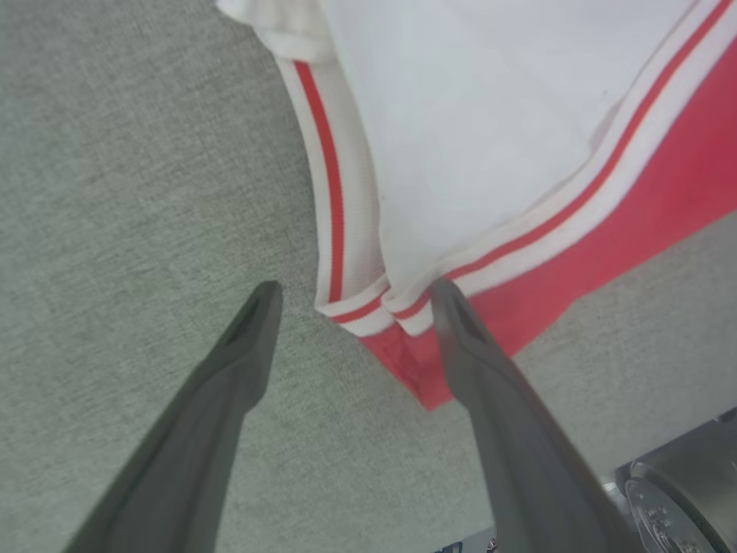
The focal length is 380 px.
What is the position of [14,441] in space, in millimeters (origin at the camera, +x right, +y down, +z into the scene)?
(-122, 57, 127)

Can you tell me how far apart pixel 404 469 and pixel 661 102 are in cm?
15.7

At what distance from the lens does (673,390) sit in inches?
6.19

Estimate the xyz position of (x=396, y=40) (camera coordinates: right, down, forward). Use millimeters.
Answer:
(8, -64, 99)

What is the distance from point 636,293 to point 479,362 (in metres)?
0.099

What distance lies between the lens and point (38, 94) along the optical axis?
0.340 feet

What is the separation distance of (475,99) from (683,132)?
7.2 cm

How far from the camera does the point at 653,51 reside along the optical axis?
0.356ft

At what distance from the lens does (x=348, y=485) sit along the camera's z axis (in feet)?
0.489

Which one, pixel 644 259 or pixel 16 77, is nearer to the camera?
pixel 16 77

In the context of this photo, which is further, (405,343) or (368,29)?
(405,343)

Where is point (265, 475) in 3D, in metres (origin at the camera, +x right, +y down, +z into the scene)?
(-0.038, 0.074, 0.142)

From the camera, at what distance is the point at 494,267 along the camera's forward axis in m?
0.118

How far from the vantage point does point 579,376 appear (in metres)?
0.147

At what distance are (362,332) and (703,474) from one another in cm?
39.6

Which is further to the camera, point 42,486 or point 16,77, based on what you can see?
point 42,486

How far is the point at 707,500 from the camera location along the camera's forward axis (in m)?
0.306

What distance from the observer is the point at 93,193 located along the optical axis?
0.110 m

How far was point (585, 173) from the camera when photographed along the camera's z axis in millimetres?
114

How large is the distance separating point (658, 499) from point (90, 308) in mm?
477

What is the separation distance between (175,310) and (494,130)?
113mm
